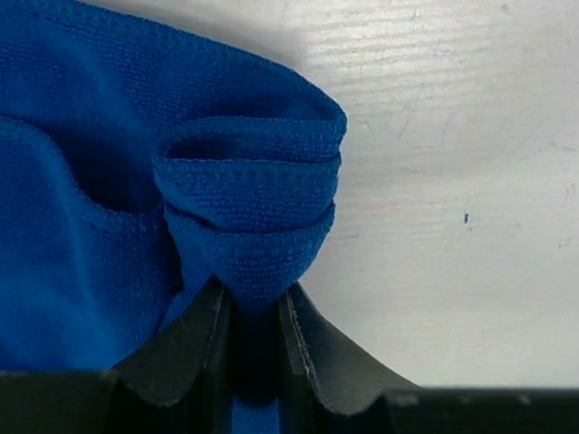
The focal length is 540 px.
estimated 3D distance, pixel (551, 71) to pixel (41, 98):
15 cm
farther target (pixel (551, 71), pixel (454, 370)):
Pixel (454, 370)
pixel (41, 98) distance from lens:
15 cm
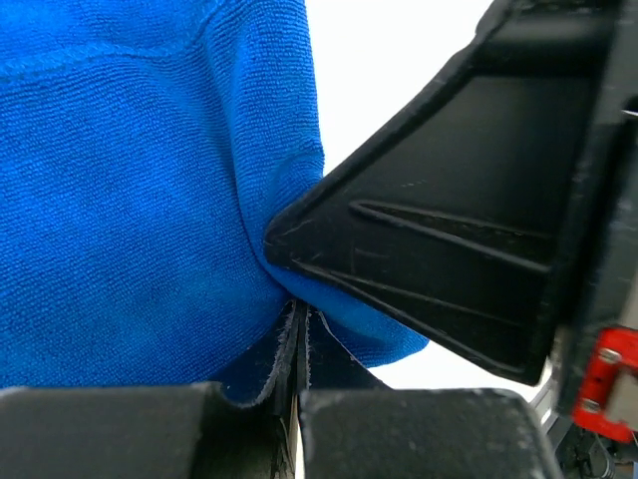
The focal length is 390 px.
estimated 3D distance, pixel (9, 206) to pixel (360, 248):
9 cm
farther target (pixel (397, 99), pixel (360, 248)):
Pixel (397, 99)
pixel (521, 66) distance from lens:
6 cm
